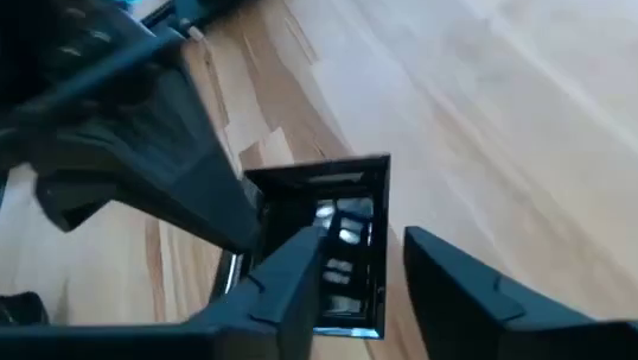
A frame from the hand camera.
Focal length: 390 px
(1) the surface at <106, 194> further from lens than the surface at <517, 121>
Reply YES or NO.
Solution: NO
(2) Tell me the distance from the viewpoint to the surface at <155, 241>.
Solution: around 323 millimeters
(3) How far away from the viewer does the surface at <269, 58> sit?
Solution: around 378 millimeters
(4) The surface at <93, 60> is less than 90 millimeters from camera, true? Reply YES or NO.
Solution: NO
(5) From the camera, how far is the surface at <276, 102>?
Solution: around 343 millimeters
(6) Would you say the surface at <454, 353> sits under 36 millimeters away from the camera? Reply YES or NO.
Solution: NO
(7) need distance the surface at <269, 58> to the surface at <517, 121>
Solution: around 238 millimeters
